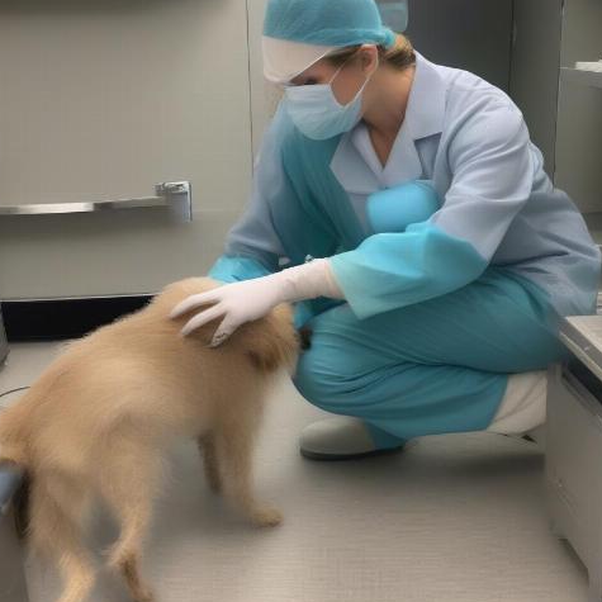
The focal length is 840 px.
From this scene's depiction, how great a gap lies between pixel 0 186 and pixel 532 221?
1.37 meters

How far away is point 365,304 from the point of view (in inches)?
51.2

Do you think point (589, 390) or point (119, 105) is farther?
point (119, 105)

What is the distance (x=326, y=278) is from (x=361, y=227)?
24 cm

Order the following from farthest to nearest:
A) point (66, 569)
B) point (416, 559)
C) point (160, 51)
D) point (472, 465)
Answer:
point (160, 51)
point (472, 465)
point (416, 559)
point (66, 569)

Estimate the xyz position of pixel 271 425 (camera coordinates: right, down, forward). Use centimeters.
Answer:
(-6, 26, 176)

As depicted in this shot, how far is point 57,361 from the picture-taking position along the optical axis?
1.17m

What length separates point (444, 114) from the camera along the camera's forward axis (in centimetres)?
138

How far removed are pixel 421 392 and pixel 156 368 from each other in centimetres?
49

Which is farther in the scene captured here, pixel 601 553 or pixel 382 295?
pixel 382 295

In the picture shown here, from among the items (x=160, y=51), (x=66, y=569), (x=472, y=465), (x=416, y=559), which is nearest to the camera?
(x=66, y=569)

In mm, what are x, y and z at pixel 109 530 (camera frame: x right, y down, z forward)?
(-298, 357, 1315)

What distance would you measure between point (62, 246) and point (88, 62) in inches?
18.9

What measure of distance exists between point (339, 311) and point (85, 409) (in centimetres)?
55

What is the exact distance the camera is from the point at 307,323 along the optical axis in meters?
1.54

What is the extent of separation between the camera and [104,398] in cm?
108

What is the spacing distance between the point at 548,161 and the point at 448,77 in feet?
2.74

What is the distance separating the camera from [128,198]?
7.19 feet

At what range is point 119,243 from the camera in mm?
2243

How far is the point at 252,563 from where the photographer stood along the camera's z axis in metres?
1.28

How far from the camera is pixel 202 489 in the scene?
1.51 metres

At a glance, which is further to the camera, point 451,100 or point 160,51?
point 160,51

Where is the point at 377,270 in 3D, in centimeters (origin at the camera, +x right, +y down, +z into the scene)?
(11, -5, 127)
